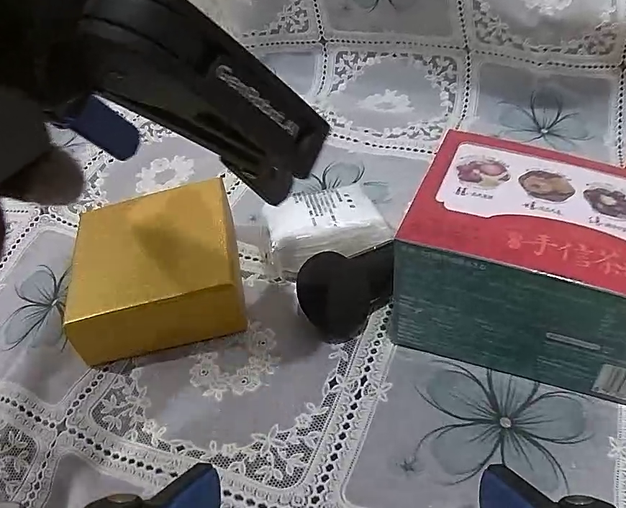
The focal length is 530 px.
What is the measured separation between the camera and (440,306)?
0.692ft

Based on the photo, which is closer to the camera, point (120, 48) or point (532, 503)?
point (532, 503)

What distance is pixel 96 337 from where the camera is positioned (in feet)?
0.77

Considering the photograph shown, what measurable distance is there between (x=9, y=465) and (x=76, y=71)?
17.7 cm

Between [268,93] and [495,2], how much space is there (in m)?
0.28

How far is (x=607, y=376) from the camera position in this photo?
0.636 ft

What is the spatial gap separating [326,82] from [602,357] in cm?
33.2

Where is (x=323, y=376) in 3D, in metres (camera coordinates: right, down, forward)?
(0.004, 0.053, 0.229)

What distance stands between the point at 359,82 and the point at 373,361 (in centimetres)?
27.8

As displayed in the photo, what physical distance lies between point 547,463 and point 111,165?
13.28 inches

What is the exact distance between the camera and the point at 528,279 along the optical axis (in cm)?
18.5

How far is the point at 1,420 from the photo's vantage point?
0.22 metres

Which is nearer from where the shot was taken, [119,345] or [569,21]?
[119,345]

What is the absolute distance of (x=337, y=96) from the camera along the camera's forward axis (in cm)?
42.6

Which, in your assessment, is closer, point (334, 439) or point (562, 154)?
point (334, 439)

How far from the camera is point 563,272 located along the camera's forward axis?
0.587 feet

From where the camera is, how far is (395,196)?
1.062 feet

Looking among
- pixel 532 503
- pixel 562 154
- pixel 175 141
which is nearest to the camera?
pixel 532 503

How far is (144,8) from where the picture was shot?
11.2 cm

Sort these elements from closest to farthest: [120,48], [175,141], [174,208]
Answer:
[120,48] < [174,208] < [175,141]

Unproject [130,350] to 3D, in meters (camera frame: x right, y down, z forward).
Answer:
(-0.087, 0.043, 0.243)

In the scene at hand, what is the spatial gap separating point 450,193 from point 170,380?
0.15 meters

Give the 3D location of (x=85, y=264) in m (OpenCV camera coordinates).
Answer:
(-0.113, 0.002, 0.252)
